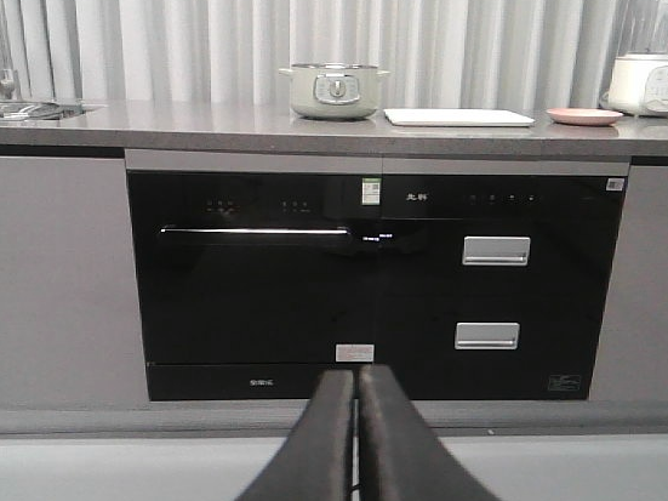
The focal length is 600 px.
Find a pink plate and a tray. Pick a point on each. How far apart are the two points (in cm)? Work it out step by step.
Pink plate: at (584, 117), depth ≈ 157.7 cm
Tray: at (460, 117), depth ≈ 166.7 cm
Offset in the image plane ≈ 31.0 cm
Depth offset = 166.7 − 157.7 = 9.0 cm
Straight-line distance = √(offset in the image plane² + depth offset²) = √(31.0² + 9.0²) = 32.3 cm
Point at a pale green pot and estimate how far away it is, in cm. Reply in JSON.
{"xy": [332, 91], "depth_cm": 153.8}
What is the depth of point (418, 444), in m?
0.087
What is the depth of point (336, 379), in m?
0.118
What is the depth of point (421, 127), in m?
1.503
